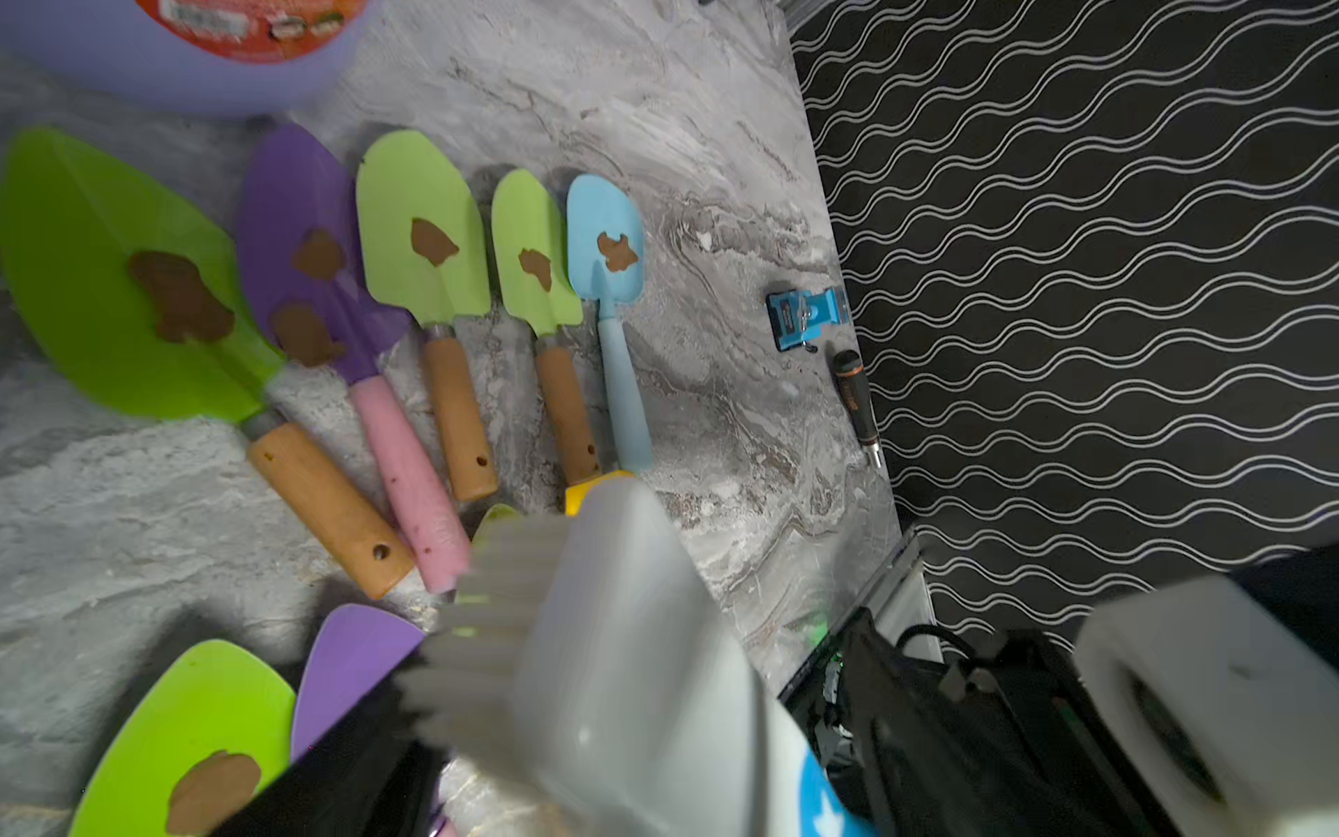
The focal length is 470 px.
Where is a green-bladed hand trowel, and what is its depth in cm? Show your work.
Location: (420, 224)
Edge pixels: (409, 130), (455, 496)
Apparent size = √((455 − 409)² + (496 − 130)²) = 369 px
Physical size ≈ 18.9 cm
Depth = focal length × physical size ÷ apparent size = 470 × 18.9 ÷ 369 = 24.1 cm
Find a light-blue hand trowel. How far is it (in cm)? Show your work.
Location: (607, 242)
Edge pixels: (602, 178), (613, 430)
Apparent size = √((613 − 602)² + (430 − 178)²) = 252 px
Physical size ≈ 17.5 cm
Depth = focal length × physical size ÷ apparent size = 470 × 17.5 ÷ 252 = 32.6 cm
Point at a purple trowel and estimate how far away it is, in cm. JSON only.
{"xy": [314, 306], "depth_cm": 22.1}
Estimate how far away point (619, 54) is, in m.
0.404
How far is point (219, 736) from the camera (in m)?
0.181
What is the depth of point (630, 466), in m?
0.316
